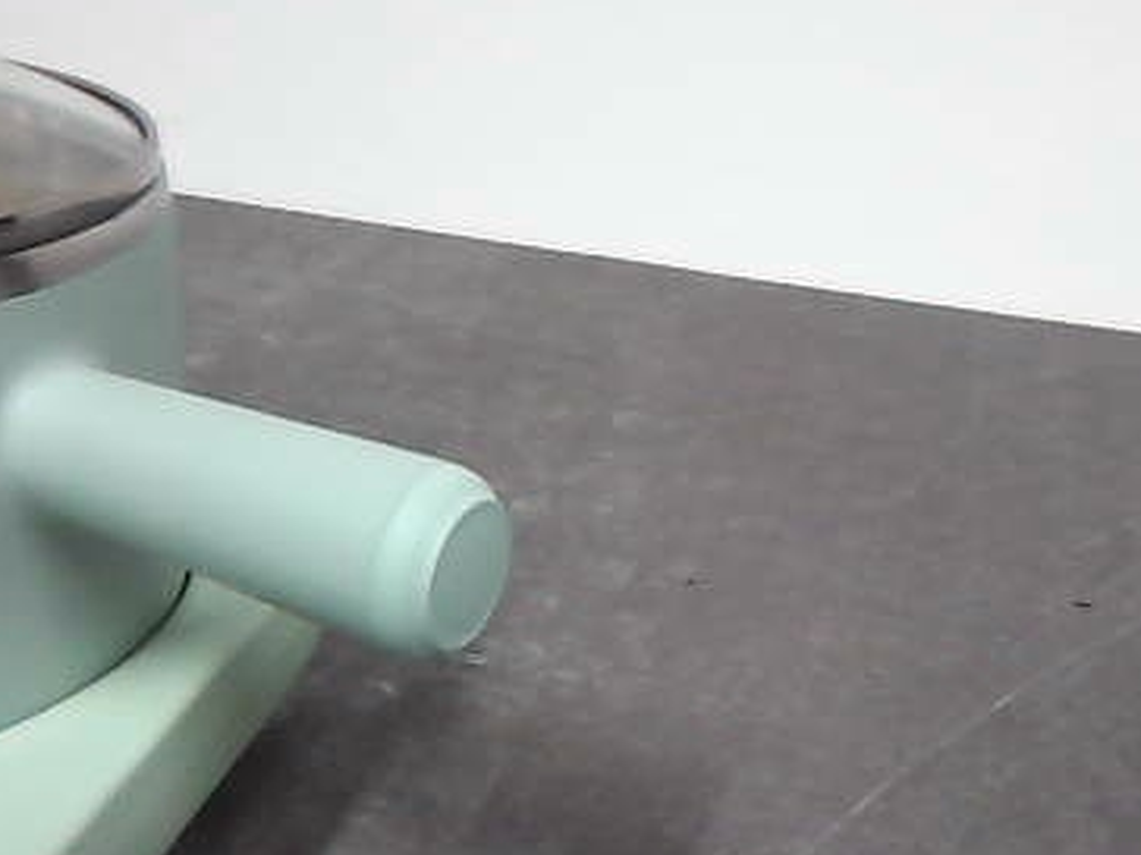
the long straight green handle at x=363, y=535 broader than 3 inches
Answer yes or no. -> No.
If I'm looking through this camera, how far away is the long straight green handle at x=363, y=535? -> Roughly 8.5 inches.
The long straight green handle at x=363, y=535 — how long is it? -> Roughly 3.4 inches.
